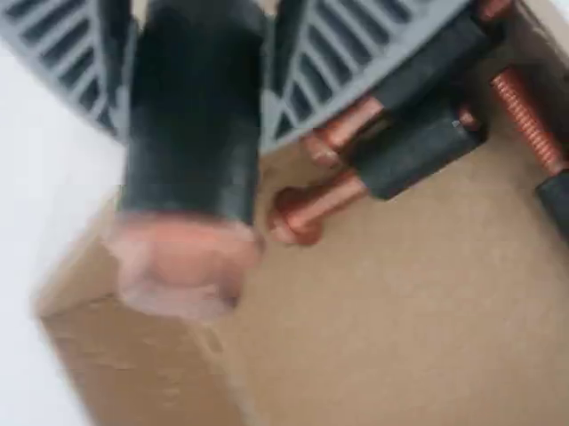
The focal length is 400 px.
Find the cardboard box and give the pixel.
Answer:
(400,320)

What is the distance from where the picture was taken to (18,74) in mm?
217
